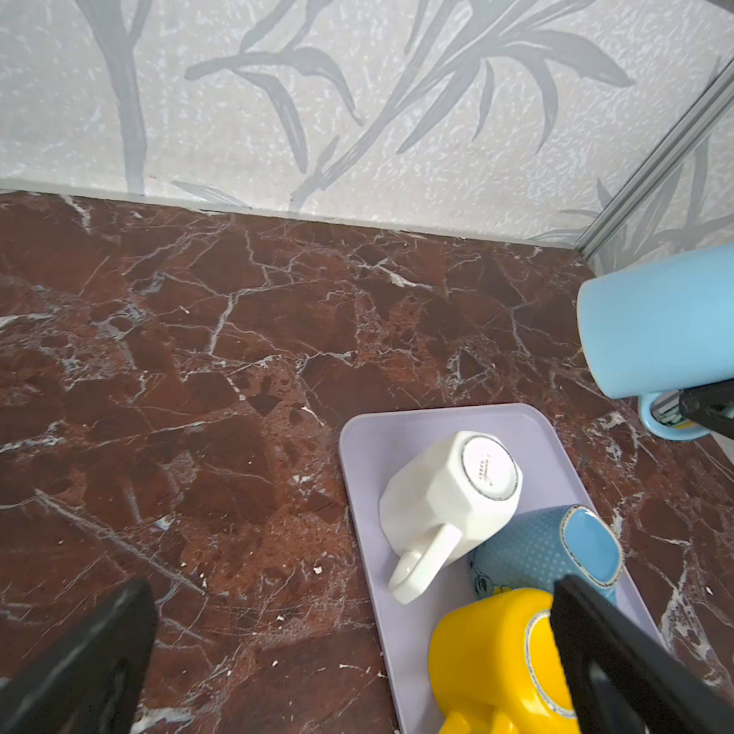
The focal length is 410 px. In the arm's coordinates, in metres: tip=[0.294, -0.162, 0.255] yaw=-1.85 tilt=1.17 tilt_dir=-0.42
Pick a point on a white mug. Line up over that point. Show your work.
White mug: pixel (451, 498)
Spot straight below the gripper: (227, 683)
Gap right in the picture ~ 0.125 m
Gap up in the picture ~ 0.094 m
Picture right, in the arm's axes = (cos(yaw), sin(yaw)) = (cos(-1.85), sin(-1.85)) = (-0.276, -0.961)
Picture up, in the arm's axes = (-sin(yaw), cos(yaw)) = (0.961, -0.276)
Move = gap right * picture right + gap up * picture up = 0.125 * (-0.276, -0.961) + 0.094 * (0.961, -0.276) = (0.056, -0.146) m
New position = tip + move = (0.294, -0.162) + (0.056, -0.146) = (0.350, -0.308) m
Distance to move = sqrt(0.056**2 + (-0.146)**2) = 0.156 m
Lined up before moving (within 0.02 m)? 0.156 >= 0.02, so no
